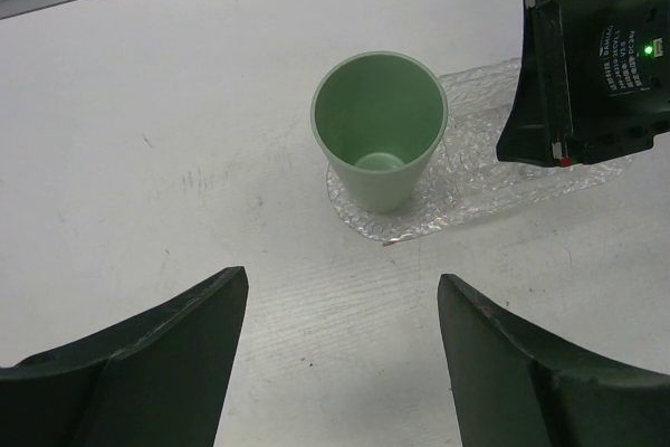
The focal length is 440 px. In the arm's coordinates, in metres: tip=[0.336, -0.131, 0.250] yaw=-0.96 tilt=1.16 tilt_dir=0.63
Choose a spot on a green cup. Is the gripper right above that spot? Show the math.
Green cup: at (377, 113)
Where the gripper would land: (363, 326)
Error right in the picture ~ 0.013 m
Error up in the picture ~ 0.160 m
Picture right, in the arm's axes = (cos(yaw), sin(yaw)) = (cos(-0.96), sin(-0.96)) = (0.574, -0.819)
Picture up, in the arm's axes = (-sin(yaw), cos(yaw)) = (0.819, 0.574)
Move = error right * picture right + error up * picture up = 0.013 * (0.574, -0.819) + 0.160 * (0.819, 0.574) = (0.139, 0.081) m
Goal = tip + move = (0.336, -0.131) + (0.139, 0.081) = (0.475, -0.050) m
Distance to move = sqrt(0.139**2 + 0.081**2) = 0.161 m
Lined up (within 0.02 m)? 0.161 >= 0.02, so no
